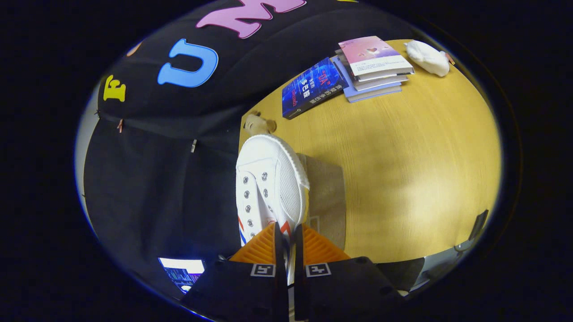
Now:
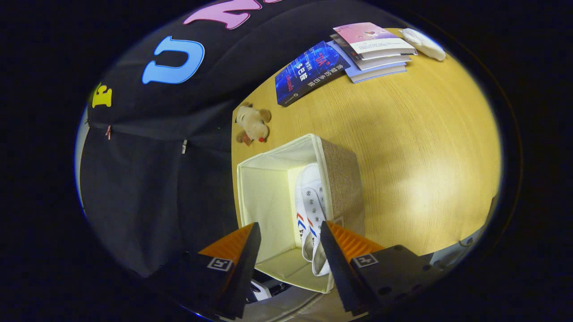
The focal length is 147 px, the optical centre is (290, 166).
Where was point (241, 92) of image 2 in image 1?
[251, 100]
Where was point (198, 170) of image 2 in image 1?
[205, 169]
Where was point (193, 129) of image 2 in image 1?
[203, 130]
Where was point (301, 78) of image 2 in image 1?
[305, 95]
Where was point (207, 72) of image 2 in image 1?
[219, 79]
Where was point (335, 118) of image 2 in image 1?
[330, 134]
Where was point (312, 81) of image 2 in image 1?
[313, 99]
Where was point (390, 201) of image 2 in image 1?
[369, 210]
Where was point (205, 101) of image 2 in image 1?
[216, 105]
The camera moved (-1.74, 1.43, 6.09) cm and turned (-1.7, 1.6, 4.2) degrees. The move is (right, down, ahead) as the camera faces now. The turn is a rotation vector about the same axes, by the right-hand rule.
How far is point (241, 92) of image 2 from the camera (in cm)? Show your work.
Same point in image 1: (251, 100)
Lens distortion: too large to triangulate
Depth ≈ 66.1 cm
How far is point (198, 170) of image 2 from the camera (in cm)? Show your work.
Same point in image 1: (205, 169)
Lens distortion: too large to triangulate
Depth ≈ 83.8 cm
